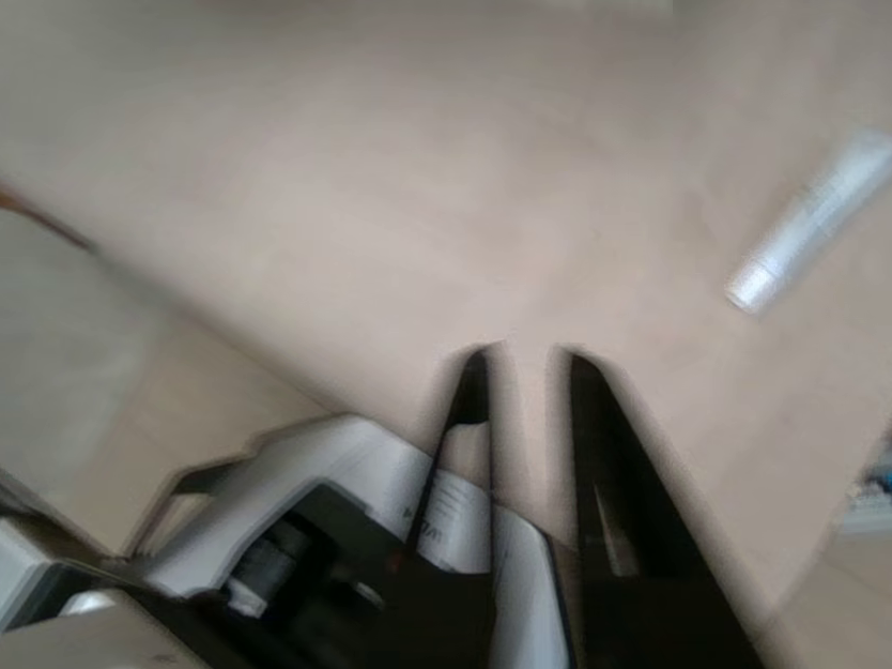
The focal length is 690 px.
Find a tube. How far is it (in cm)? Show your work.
Pixel: (815, 218)
Opposite edges: (740, 307), (890, 136)
Size in the image = √((890 - 740)² + (307 - 136)²) = 227 px
Physical size ≈ 7.6 cm
Depth = focal length · physical size / size in the image = 690 · 7.6 / 227 = 23.1 cm
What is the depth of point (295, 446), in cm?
81.8
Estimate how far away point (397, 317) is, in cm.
26.3
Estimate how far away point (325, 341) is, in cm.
27.1
